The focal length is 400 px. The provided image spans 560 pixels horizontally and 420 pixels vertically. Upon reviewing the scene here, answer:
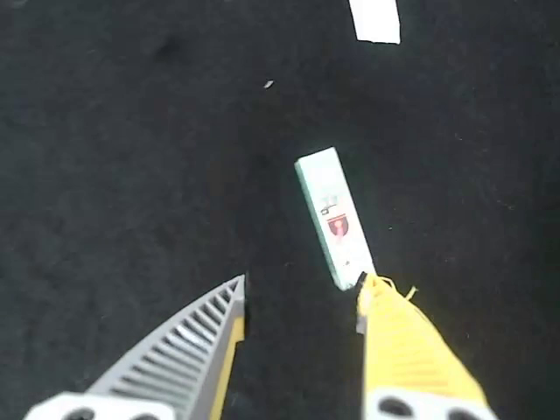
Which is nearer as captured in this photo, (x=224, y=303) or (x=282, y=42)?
(x=224, y=303)

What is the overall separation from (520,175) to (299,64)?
0.116 m

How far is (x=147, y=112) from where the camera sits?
174mm

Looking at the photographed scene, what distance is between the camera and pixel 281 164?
0.585 feet

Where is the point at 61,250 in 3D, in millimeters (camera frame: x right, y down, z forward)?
(-90, 19, 171)

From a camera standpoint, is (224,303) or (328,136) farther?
(328,136)

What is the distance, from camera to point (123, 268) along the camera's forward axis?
0.567ft

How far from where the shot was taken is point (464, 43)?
0.609 feet

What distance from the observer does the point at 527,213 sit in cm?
18.8

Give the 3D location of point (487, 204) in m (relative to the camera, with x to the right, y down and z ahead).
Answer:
(0.101, -0.001, 0.187)

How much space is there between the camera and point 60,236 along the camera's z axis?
17.1cm

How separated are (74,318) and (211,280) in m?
0.060

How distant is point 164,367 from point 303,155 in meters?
0.114

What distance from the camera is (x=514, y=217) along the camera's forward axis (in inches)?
7.40

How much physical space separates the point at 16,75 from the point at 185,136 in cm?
7.5

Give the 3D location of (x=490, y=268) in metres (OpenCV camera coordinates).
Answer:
(0.103, 0.029, 0.187)

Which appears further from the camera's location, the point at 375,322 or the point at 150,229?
the point at 150,229

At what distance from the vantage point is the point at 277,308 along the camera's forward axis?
18.0cm

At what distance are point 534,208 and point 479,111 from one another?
53mm

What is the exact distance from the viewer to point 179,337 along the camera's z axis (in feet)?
0.335

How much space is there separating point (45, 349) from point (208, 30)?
15.5 centimetres
